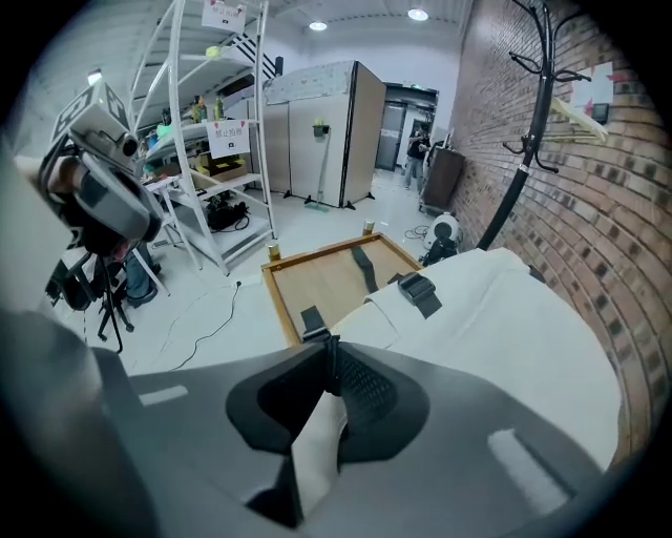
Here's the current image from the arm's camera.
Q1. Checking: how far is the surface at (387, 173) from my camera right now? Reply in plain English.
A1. 414.6 cm from the camera.

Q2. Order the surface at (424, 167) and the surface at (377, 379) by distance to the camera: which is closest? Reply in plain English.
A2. Closer: the surface at (377, 379)

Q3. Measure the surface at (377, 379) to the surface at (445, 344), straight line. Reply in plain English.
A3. About 8.4 cm, straight-line.

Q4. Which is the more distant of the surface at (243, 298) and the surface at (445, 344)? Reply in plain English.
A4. The surface at (243, 298).

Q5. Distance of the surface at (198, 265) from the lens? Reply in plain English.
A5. Its depth is about 109.3 cm.

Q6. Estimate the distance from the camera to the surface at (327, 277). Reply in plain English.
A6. Looks like 28.5 cm.

